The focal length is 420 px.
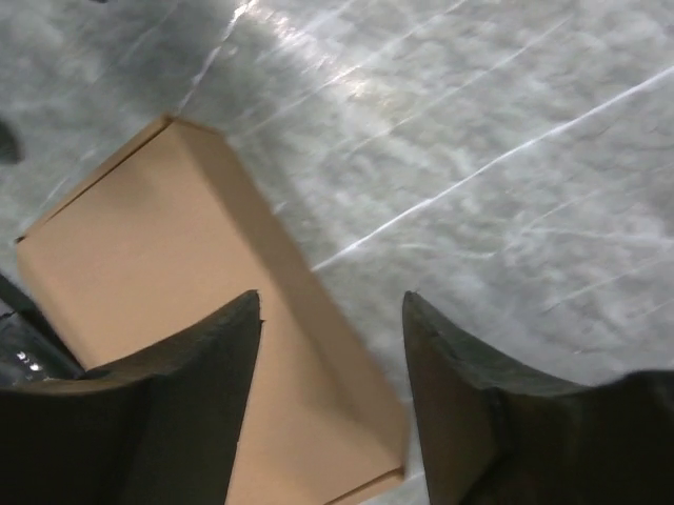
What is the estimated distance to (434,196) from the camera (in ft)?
0.672

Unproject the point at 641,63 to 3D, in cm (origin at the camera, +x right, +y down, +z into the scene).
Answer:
(13.2, -8.3, 18.3)

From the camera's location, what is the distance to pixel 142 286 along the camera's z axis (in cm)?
17.9

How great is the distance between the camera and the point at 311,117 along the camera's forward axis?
210mm

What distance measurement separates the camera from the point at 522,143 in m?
0.195

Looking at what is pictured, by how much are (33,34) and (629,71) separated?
310mm

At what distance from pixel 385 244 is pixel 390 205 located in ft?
0.065

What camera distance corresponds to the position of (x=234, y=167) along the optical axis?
0.208 metres

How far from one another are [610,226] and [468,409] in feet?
0.546

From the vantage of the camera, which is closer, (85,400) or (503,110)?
(85,400)

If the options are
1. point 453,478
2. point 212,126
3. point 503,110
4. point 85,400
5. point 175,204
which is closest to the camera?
point 85,400

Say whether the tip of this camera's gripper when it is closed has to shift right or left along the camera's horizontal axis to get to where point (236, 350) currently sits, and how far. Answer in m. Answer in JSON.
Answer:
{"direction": "left", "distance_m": 0.025}

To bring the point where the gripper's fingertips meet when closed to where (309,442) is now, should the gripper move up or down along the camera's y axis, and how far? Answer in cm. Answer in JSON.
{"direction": "down", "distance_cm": 6.4}

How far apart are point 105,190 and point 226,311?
0.324 feet

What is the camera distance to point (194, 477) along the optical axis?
8.6cm

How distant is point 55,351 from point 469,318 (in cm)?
25.4

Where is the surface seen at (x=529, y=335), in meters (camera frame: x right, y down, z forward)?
(0.092, 0.042, 0.205)

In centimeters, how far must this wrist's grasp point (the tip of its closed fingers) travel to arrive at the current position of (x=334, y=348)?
4.5

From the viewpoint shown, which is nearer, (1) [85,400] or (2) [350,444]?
(1) [85,400]

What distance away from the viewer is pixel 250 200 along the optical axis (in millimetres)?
201

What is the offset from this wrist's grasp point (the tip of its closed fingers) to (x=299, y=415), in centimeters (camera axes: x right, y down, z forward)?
(-1.4, 5.1, 2.6)

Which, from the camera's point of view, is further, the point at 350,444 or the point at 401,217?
the point at 401,217

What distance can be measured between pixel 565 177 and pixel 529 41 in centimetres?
6.5

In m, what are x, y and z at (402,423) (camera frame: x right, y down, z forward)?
(0.029, 0.088, 0.208)

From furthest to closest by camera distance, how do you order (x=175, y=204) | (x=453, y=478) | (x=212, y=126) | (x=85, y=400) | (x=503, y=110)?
(x=212, y=126) → (x=503, y=110) → (x=175, y=204) → (x=453, y=478) → (x=85, y=400)

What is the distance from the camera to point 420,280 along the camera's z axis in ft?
0.693

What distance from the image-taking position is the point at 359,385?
187 mm
